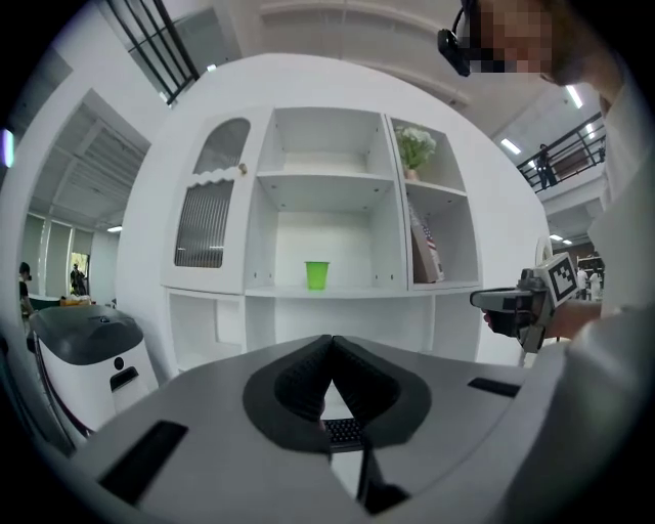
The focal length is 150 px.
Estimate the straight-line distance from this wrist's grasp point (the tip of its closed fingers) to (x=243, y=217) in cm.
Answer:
36.3

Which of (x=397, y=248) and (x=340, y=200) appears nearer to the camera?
(x=397, y=248)

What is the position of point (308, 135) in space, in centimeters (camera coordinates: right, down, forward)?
(-8.3, -52.4, 54.2)

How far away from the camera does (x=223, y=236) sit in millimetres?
348

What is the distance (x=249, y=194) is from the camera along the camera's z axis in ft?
1.17

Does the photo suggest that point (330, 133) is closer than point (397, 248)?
No

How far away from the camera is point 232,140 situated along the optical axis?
1.266 ft

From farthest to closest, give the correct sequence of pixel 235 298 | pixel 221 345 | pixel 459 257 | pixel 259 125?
pixel 221 345 → pixel 459 257 → pixel 259 125 → pixel 235 298

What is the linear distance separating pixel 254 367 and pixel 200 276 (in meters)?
0.40

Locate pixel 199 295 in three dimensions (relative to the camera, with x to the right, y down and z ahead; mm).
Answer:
(-343, 93, 335)

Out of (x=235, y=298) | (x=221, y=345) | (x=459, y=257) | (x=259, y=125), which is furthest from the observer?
(x=221, y=345)

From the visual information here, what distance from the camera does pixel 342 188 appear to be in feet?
1.47

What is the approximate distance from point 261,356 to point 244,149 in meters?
0.53

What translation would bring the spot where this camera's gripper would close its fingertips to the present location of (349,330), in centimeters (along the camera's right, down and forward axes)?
(7.8, 23.0, 48.2)

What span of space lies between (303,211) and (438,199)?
1.681 ft

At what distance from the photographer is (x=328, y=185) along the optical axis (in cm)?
43.4

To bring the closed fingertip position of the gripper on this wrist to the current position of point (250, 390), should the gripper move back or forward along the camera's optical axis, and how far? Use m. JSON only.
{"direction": "back", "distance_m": 0.066}

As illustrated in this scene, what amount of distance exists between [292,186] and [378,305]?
1.790 ft

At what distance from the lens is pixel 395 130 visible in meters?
0.45

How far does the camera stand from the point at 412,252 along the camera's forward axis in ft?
1.41

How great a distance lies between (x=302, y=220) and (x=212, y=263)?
376 millimetres

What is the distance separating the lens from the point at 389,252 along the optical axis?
0.44 metres

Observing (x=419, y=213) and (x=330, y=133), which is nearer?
(x=419, y=213)

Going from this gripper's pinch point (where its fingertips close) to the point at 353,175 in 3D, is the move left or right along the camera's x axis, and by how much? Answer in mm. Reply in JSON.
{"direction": "right", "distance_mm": 60}

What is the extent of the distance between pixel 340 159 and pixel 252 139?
16.28 inches

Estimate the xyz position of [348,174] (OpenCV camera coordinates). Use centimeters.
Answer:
(5.4, -23.2, 38.5)

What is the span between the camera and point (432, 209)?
0.53m
